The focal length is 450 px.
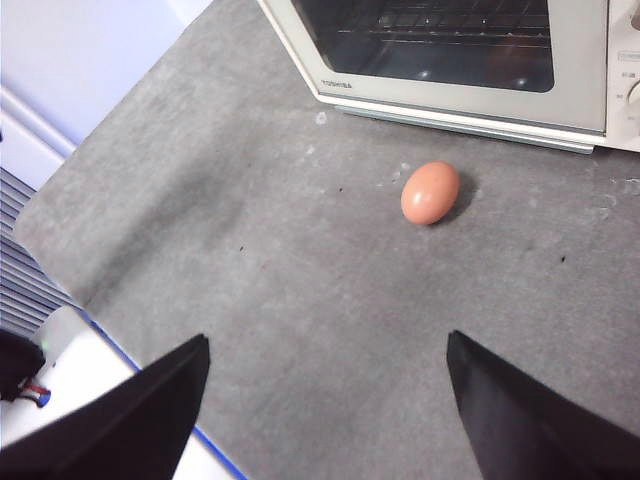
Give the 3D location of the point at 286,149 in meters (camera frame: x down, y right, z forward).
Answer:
(-0.105, -0.049, 0.533)

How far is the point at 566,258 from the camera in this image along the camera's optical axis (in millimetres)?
326

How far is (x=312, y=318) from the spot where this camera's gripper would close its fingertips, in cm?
27.3

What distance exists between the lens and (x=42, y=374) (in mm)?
505

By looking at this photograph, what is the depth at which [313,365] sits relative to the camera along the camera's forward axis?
368 millimetres

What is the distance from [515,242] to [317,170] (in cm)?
22.4

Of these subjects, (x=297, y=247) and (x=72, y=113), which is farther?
(x=72, y=113)

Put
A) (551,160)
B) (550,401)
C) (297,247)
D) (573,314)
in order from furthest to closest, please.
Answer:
1. (297,247)
2. (551,160)
3. (573,314)
4. (550,401)

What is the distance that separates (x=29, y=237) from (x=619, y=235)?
0.753m

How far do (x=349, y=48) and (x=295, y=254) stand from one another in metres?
0.198

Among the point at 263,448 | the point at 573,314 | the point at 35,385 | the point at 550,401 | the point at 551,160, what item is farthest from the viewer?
the point at 35,385

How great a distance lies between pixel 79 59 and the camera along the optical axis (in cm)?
127.2

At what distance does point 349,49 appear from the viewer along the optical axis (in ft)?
1.365

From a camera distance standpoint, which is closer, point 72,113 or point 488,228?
point 488,228

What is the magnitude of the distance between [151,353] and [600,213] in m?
0.416

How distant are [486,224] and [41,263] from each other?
23.39 inches

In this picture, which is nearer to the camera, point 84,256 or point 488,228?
point 488,228

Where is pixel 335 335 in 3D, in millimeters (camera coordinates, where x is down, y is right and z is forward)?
(81, 6, 374)

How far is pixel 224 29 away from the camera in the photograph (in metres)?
0.778

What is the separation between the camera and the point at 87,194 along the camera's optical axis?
2.228 feet

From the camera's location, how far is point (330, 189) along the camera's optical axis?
1.531 ft

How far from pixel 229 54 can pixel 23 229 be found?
1.394ft

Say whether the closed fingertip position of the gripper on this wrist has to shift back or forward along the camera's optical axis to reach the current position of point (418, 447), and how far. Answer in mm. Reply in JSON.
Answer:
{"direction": "forward", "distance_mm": 180}

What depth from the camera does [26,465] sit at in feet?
0.218

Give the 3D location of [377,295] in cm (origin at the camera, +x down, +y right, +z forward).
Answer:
(4.8, 4.1, 37.6)

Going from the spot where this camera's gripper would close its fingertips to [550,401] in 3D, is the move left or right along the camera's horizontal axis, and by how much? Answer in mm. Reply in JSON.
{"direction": "right", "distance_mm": 40}

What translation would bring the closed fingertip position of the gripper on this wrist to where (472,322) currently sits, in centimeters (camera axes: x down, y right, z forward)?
(3.2, 10.5, 20.8)
